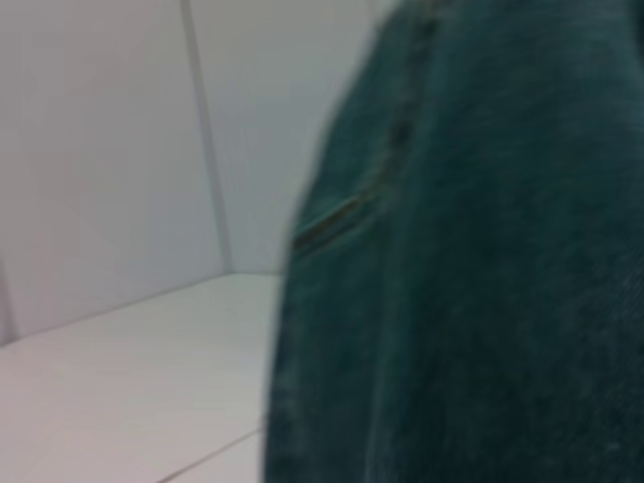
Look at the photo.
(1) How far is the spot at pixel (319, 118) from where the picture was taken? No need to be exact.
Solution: It's about 90cm away.
